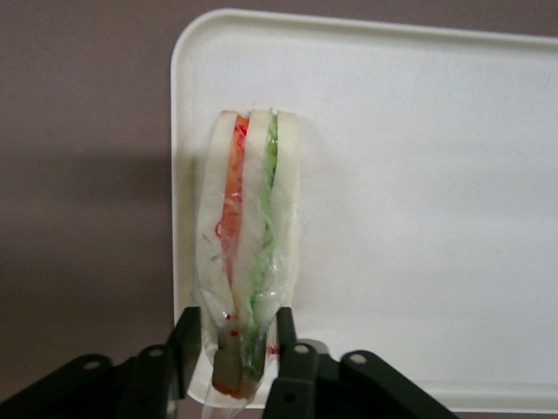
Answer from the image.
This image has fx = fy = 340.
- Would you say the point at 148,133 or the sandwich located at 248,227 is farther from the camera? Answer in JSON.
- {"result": "point at 148,133"}
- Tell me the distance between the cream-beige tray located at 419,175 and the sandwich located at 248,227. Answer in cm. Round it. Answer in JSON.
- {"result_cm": 14}
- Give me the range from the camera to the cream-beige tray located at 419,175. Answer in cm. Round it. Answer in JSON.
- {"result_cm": 23}
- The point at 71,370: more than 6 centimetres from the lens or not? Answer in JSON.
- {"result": true}
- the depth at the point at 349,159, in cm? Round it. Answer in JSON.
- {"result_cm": 23}
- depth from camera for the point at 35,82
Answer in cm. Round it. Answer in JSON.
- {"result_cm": 21}
